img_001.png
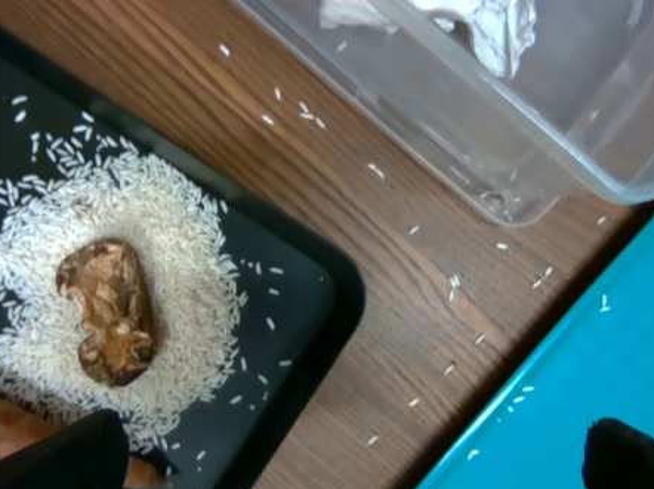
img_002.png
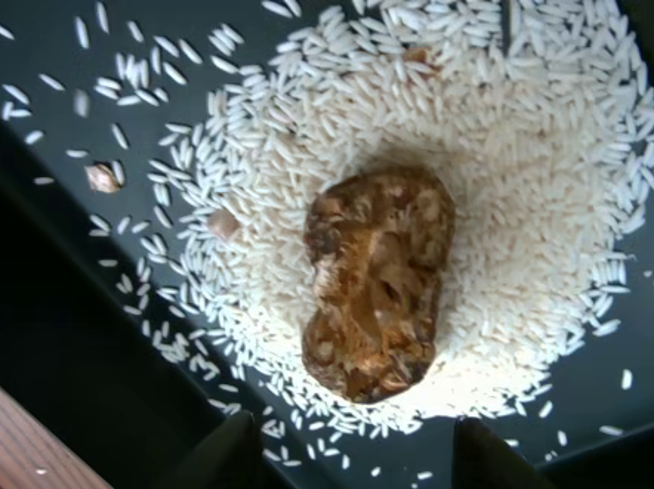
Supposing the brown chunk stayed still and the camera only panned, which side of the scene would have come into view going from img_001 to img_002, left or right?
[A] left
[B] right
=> [A]
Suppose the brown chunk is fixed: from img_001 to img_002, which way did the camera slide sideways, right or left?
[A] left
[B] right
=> [A]
